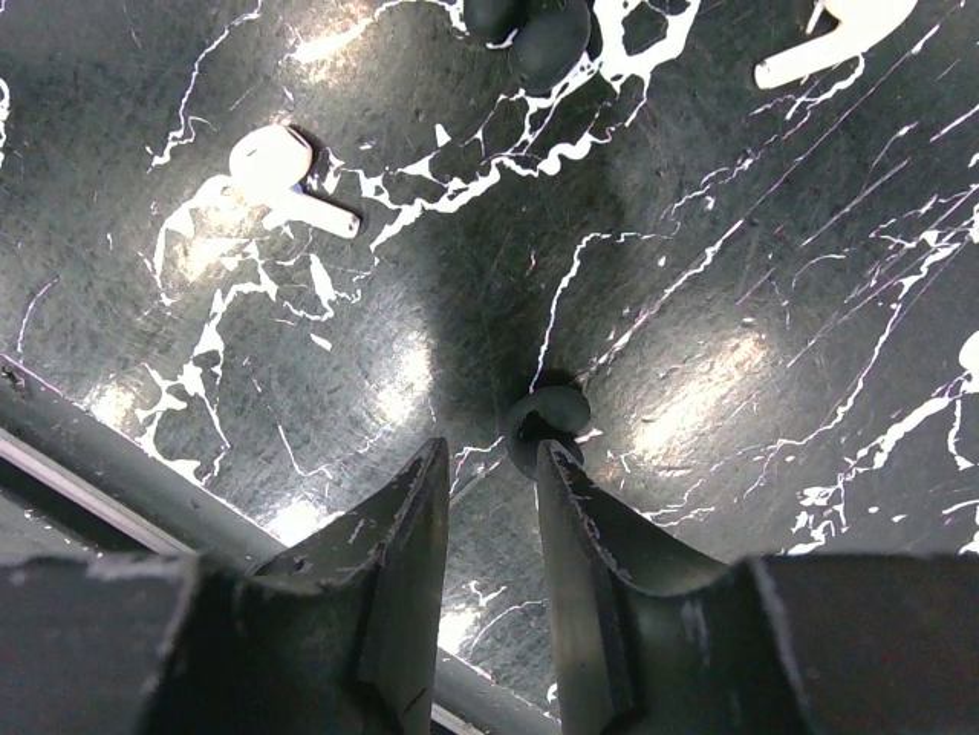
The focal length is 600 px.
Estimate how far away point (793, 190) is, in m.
0.142
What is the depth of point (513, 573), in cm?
18.8
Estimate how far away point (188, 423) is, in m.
0.173
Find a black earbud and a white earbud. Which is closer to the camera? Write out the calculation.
Black earbud: pixel (548, 421), depth ≈ 16.1 cm
White earbud: pixel (283, 166), depth ≈ 13.7 cm
Comparison: 13.7 < 16.1
Closer: white earbud
